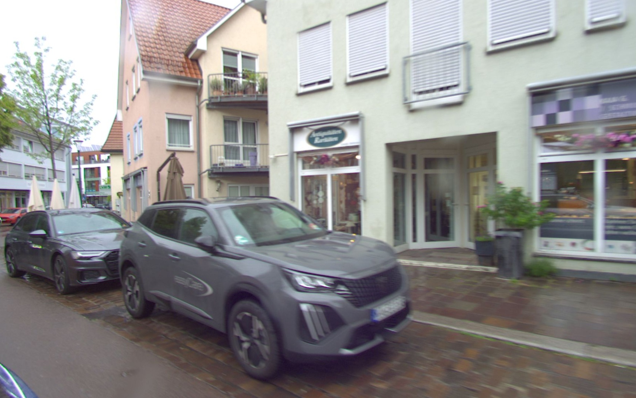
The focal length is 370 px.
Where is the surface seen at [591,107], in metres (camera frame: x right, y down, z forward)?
(4.10, -1.33, 5.67)

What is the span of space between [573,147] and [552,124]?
515 mm

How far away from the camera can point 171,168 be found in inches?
580

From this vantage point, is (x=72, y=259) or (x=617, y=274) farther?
(x=72, y=259)

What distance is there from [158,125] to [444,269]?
462 inches

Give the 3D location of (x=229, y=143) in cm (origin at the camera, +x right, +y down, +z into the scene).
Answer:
(-377, -228, 1556)

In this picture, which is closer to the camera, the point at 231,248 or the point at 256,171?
the point at 231,248

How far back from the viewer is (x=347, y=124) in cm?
794

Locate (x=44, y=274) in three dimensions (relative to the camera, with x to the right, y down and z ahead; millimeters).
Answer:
(-5227, 1396, 6862)

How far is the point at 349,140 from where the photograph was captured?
796cm

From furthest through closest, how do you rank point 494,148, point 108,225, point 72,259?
point 108,225 → point 494,148 → point 72,259

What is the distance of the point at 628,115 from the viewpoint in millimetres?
5453

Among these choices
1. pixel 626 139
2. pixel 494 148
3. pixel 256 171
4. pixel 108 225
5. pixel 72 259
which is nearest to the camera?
pixel 626 139

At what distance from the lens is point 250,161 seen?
14724mm

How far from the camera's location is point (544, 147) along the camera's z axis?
616 cm

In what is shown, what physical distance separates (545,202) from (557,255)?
84 centimetres

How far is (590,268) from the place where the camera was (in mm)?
5721

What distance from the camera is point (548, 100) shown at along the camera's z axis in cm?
597

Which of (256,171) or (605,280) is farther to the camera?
(256,171)

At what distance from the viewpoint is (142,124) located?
15.3m

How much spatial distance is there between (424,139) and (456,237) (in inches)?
133

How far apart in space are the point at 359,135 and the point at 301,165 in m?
1.69

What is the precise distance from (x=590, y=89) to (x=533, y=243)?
2.42 metres
